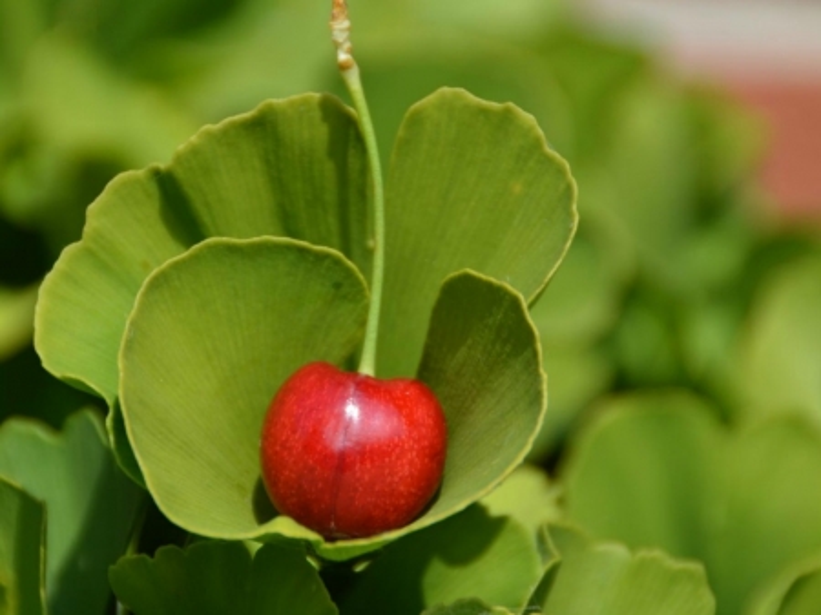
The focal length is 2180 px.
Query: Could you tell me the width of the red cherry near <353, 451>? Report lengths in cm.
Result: 2.3 centimeters
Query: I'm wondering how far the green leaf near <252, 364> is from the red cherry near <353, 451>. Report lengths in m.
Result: 0.019 meters
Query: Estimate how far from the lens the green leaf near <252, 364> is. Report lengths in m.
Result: 0.281 meters
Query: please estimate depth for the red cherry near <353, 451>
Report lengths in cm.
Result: 27.3 centimeters
